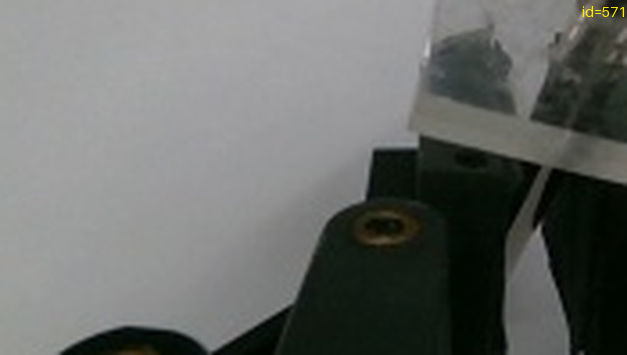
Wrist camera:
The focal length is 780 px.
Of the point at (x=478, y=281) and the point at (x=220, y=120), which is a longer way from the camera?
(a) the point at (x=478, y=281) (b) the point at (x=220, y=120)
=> b
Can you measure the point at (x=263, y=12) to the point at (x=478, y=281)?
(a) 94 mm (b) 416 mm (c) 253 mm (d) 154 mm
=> a
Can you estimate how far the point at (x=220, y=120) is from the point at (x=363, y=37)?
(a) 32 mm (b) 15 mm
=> a
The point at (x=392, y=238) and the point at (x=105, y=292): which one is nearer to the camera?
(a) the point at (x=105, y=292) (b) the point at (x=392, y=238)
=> b
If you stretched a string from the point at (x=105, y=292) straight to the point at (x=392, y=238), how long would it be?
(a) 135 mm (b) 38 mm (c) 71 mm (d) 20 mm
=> c
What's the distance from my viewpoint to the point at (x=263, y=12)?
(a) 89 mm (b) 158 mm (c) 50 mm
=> b
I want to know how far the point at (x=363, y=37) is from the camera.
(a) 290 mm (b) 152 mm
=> b
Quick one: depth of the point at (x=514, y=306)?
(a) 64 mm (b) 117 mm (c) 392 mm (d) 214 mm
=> b
